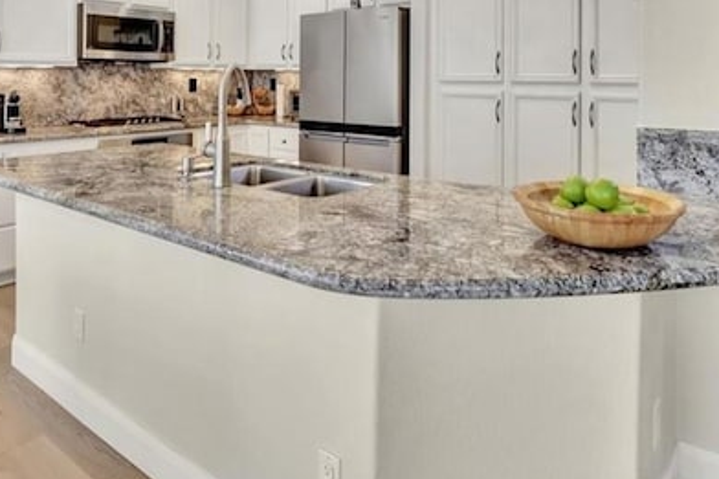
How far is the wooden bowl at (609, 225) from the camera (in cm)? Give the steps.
Opposite edges: (515, 199), (685, 209)
True size ≈ 33.6 cm
Apparent size = √((685 − 515)² + (209 − 199)²) = 170 px
Focal length ≈ 620 px
Distance = focal length × true size / apparent size = 620 × 33.6 / 170 = 122.5 cm
